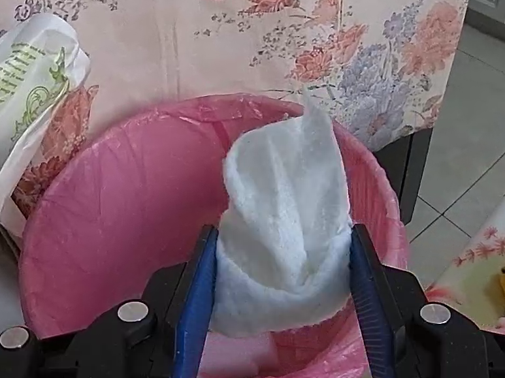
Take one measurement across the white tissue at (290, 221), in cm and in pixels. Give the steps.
Real span ≈ 3.7 cm
Opposite edges: (222, 216), (350, 226)
Span in pixels = √((350 - 222)² + (226 - 216)²) = 128 px
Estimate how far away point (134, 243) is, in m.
0.340
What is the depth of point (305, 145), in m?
0.117
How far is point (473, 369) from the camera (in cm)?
5.6
